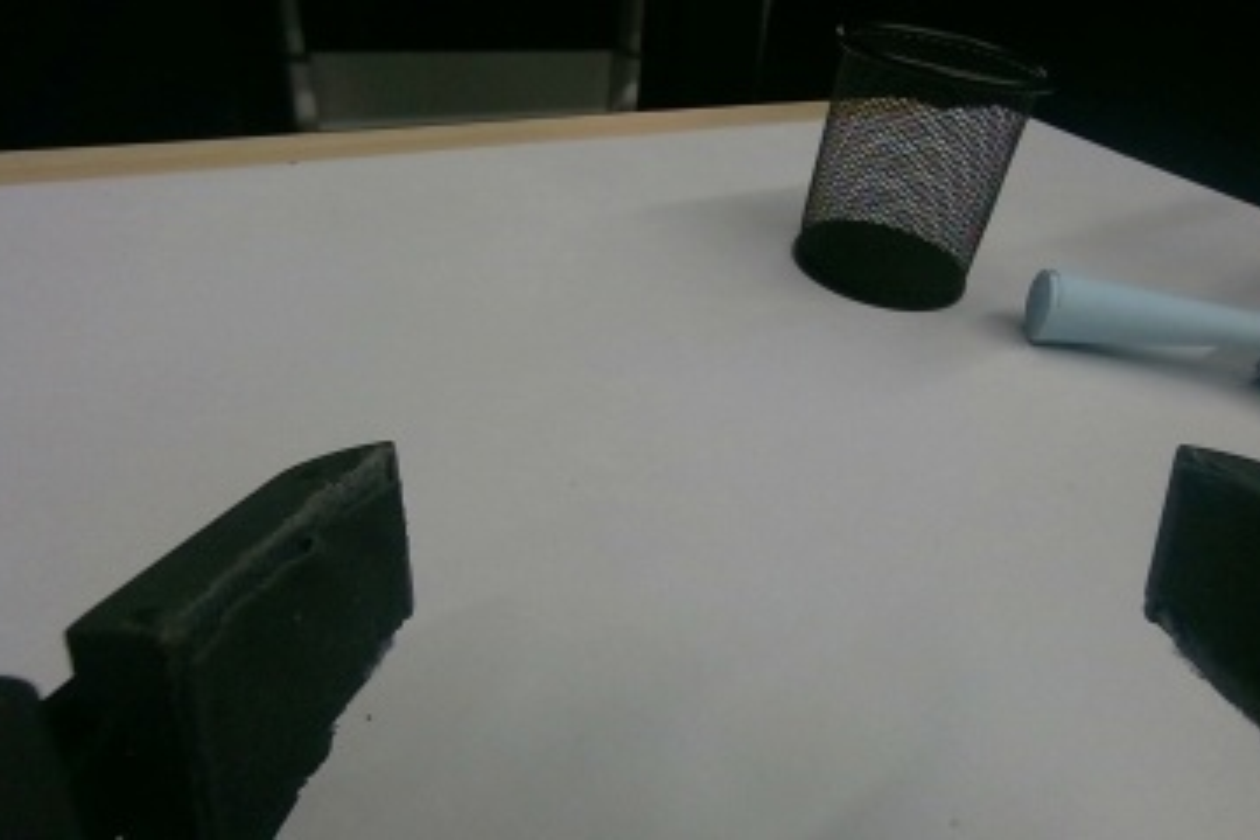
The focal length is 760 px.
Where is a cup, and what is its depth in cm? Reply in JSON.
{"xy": [936, 92], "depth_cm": 28.3}
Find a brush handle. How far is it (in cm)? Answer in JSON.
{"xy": [1083, 309], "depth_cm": 31.3}
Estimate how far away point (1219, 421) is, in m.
0.306
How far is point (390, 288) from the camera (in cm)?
28.4
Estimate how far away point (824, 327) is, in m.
0.313
